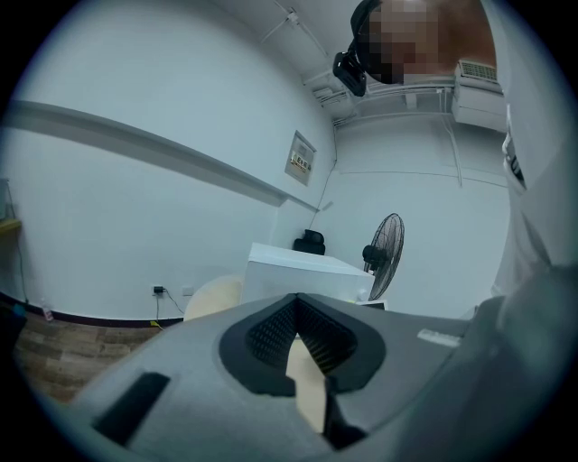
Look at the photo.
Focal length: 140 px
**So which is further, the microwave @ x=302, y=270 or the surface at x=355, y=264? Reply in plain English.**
The surface at x=355, y=264, I'd say.

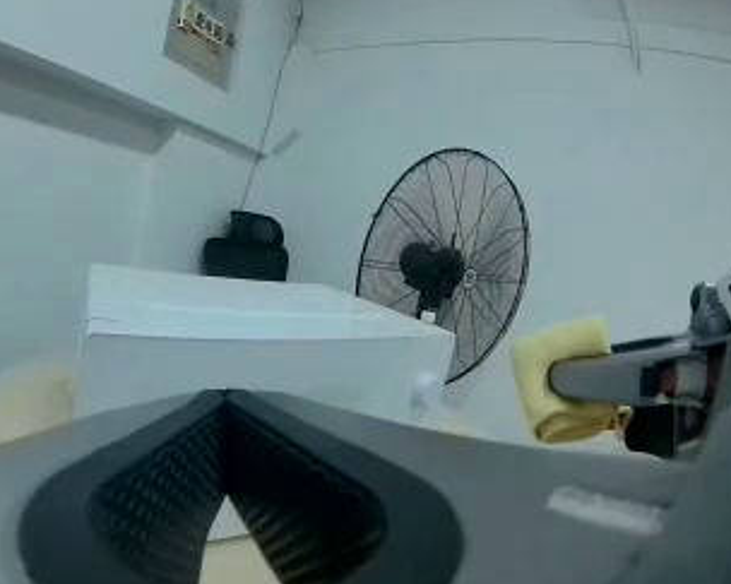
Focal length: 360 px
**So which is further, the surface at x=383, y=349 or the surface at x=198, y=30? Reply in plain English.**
The surface at x=198, y=30, I'd say.

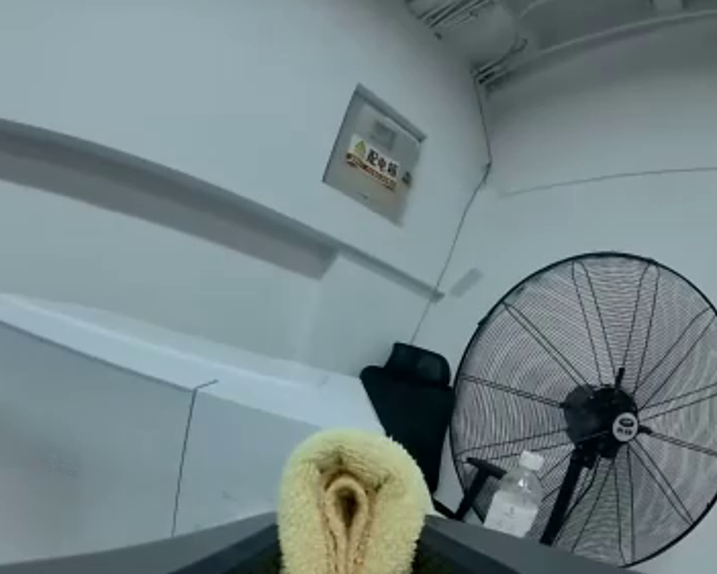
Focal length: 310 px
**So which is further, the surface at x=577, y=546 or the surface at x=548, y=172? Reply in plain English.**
The surface at x=548, y=172, I'd say.

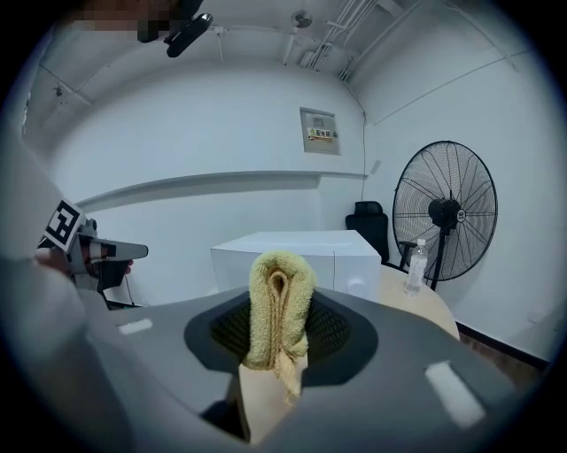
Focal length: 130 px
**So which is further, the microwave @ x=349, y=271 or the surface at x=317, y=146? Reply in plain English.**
The surface at x=317, y=146, I'd say.

